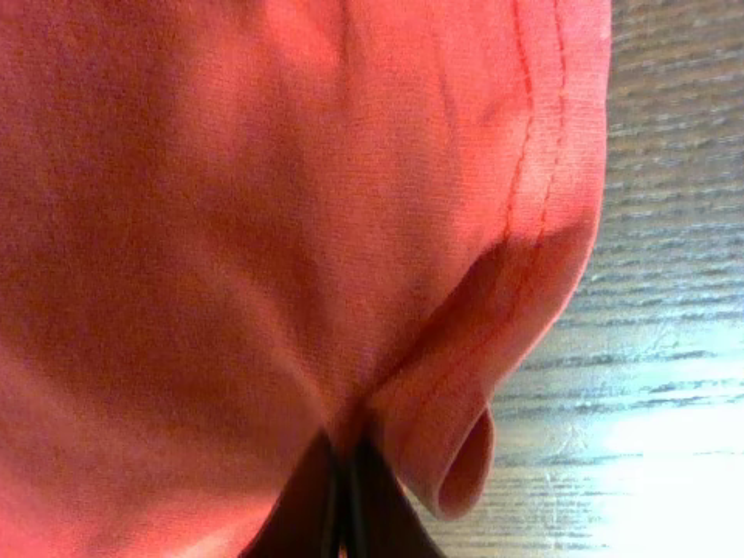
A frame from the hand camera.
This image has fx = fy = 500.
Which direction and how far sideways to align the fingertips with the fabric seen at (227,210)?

2.1 cm to the left

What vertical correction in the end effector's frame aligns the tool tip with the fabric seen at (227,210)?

4.4 cm up

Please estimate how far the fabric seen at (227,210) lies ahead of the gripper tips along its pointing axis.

~1.7 cm

